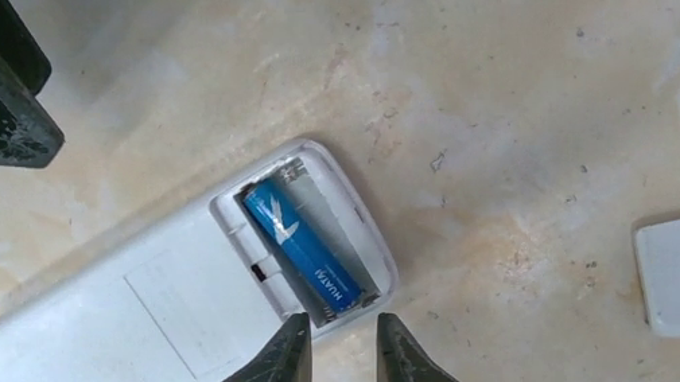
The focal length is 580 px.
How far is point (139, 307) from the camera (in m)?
0.17
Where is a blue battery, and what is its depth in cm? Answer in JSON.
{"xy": [265, 201], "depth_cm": 16.0}
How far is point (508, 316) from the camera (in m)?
0.18
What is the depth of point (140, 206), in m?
0.18
